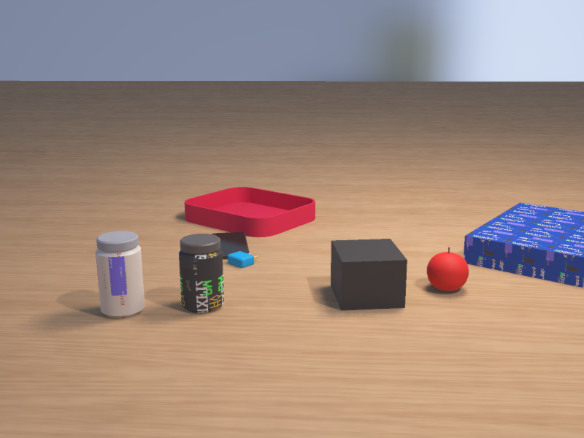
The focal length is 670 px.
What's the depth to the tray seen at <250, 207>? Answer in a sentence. The distance from the camera to the tray seen at <250, 207> is 152.7 cm.
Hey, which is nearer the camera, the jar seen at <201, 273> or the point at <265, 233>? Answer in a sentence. Out of the jar seen at <201, 273> and the point at <265, 233>, closest to the camera is the jar seen at <201, 273>.
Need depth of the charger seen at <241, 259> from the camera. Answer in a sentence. The range from the camera to the charger seen at <241, 259> is 113.9 cm.
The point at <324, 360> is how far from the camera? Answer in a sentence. The camera sees the point at <324, 360> at a depth of 82.1 cm.
